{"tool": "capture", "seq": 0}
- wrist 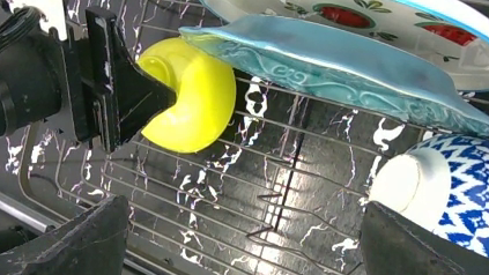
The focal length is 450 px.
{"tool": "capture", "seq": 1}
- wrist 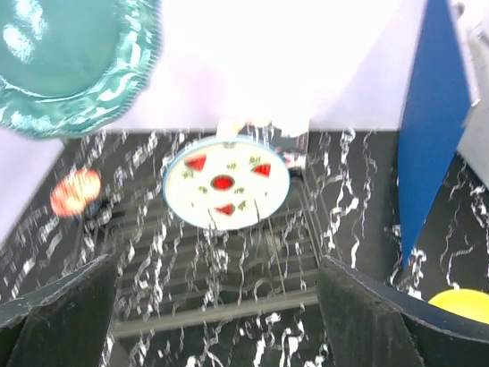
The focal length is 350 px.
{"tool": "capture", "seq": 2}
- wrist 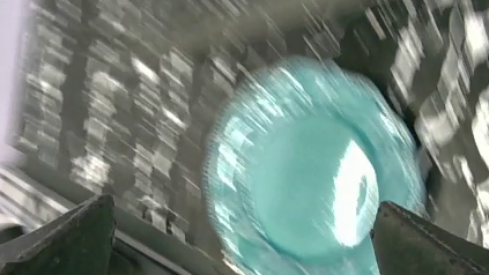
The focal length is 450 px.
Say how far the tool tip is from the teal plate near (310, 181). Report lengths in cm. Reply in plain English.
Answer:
The distance from the fingertips to the teal plate near (310, 181) is 25.7 centimeters.
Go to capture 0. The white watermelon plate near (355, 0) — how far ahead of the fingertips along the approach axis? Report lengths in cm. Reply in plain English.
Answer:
The white watermelon plate near (355, 0) lies ahead of the gripper tips, along the gripper axis, by 14.9 centimeters.
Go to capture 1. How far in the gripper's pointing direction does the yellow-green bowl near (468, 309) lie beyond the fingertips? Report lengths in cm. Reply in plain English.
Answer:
The approach depth from the fingertips to the yellow-green bowl near (468, 309) is about 11.5 centimeters.
